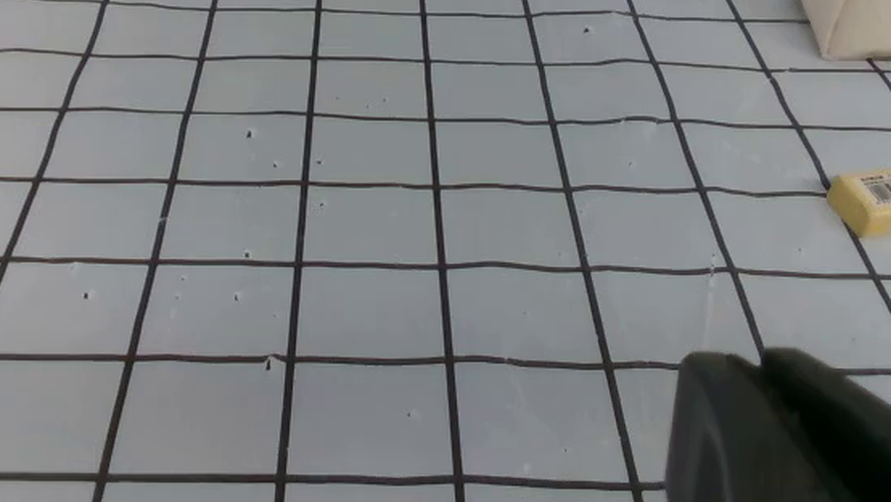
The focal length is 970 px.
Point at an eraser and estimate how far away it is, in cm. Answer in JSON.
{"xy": [862, 197], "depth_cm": 41.1}
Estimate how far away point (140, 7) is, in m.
0.55
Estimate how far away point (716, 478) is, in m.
0.09
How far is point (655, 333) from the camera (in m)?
0.37
